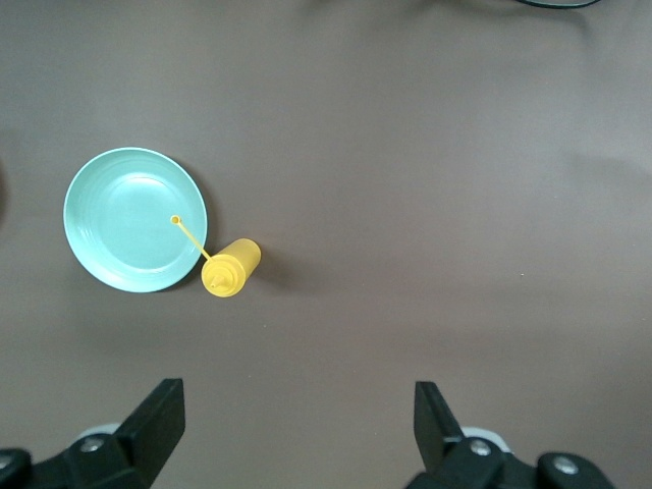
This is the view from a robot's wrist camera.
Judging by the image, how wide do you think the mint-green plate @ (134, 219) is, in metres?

roughly 0.199 m

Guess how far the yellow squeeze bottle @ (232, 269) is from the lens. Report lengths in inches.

roughly 16.3 in

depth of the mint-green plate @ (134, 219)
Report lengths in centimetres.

roughly 55.6 cm

